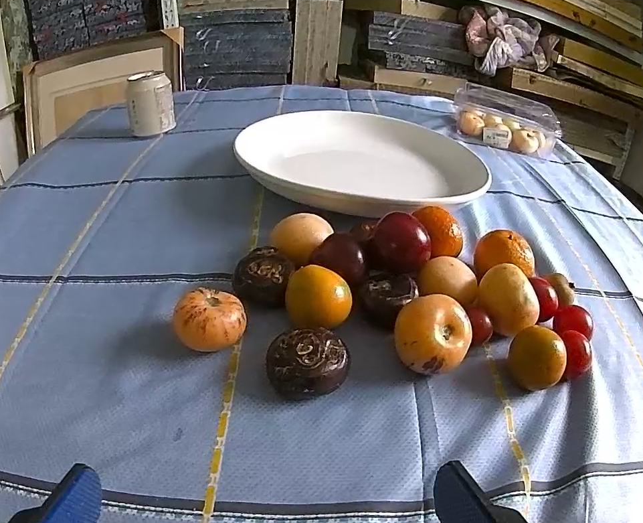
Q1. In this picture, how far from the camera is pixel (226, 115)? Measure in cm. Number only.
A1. 59.5

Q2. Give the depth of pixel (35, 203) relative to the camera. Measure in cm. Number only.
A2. 36.2

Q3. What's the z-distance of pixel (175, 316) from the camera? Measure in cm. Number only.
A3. 21.3

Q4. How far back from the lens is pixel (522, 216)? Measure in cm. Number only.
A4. 39.6

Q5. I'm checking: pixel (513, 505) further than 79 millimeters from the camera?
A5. yes

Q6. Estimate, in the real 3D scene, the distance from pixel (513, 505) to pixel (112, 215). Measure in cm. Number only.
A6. 37.9

